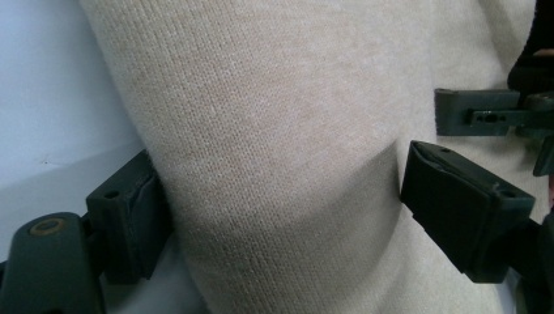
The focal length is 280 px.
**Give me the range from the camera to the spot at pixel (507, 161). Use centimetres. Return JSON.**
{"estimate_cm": 17.2}

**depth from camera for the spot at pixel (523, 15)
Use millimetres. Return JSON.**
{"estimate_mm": 156}

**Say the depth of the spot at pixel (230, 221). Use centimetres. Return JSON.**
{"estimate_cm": 6.4}

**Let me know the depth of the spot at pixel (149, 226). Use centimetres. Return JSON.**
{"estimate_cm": 6.8}

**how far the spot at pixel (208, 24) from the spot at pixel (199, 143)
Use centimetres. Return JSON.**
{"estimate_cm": 2.7}

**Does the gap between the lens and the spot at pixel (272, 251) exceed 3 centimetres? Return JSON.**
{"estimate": true}

